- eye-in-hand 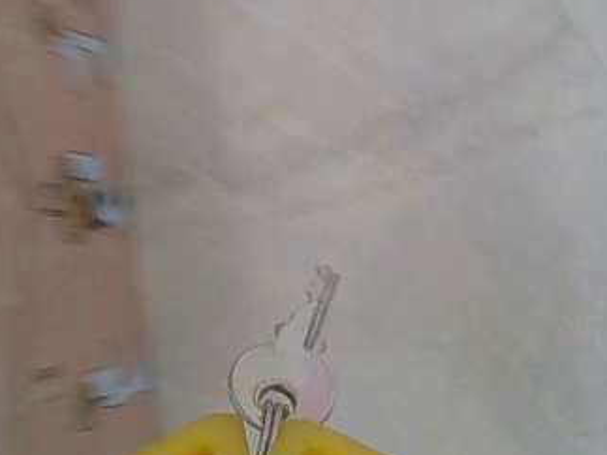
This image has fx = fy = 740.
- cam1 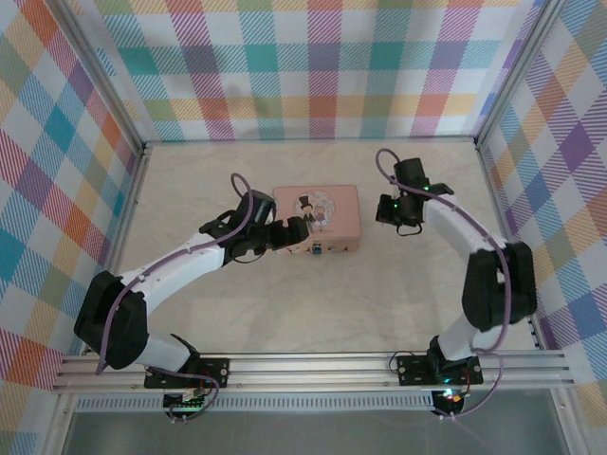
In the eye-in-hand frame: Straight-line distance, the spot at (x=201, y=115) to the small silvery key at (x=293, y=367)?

About 0.107 meters

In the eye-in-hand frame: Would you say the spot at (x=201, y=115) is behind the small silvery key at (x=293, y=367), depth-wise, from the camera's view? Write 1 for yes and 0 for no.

1

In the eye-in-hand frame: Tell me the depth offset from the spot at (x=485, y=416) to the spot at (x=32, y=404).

About -0.039 meters

